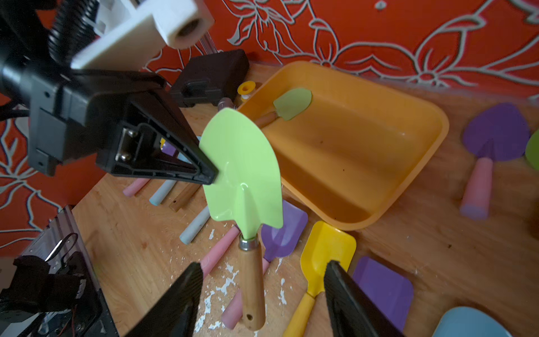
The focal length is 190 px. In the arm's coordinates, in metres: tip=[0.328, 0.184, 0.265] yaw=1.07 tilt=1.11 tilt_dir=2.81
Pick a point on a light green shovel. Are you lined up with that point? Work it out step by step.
Light green shovel: at (242, 172)
Going straight down, the gripper lands at: (314, 297)
Offset right in the image: about -0.026 m
Offset up in the image: about 0.073 m
Image right, in the arm's axes = (cos(yaw), sin(yaw)) = (cos(1.07), sin(1.07)) = (0.480, 0.877)
Image up, in the arm's axes = (-sin(yaw), cos(yaw)) = (-0.877, 0.480)
Move = offset right * image right + offset up * image up = -0.026 * (0.480, 0.877) + 0.073 * (-0.877, 0.480) = (-0.077, 0.012) m
Target = tip + move = (0.328, 0.184) + (-0.077, 0.012) = (0.251, 0.196) m
Length of the move = sqrt((-0.077)^2 + 0.012^2) = 0.078 m
Lined up (within 0.02 m)? 0.078 >= 0.02, so no
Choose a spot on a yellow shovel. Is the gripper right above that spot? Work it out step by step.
Yellow shovel: at (327, 248)
Going straight down, the gripper lands at: (314, 297)
Offset right in the image: about 0.029 m
Offset up in the image: about 0.061 m
Image right, in the arm's axes = (cos(yaw), sin(yaw)) = (cos(1.07), sin(1.07)) = (0.480, 0.877)
Image up, in the arm's axes = (-sin(yaw), cos(yaw)) = (-0.877, 0.480)
Move = offset right * image right + offset up * image up = 0.029 * (0.480, 0.877) + 0.061 * (-0.877, 0.480) = (-0.040, 0.055) m
Target = tip + move = (0.328, 0.184) + (-0.040, 0.055) = (0.288, 0.239) m
Length of the move = sqrt((-0.040)^2 + 0.055^2) = 0.068 m
Lined up (within 0.02 m)? 0.068 >= 0.02, so no
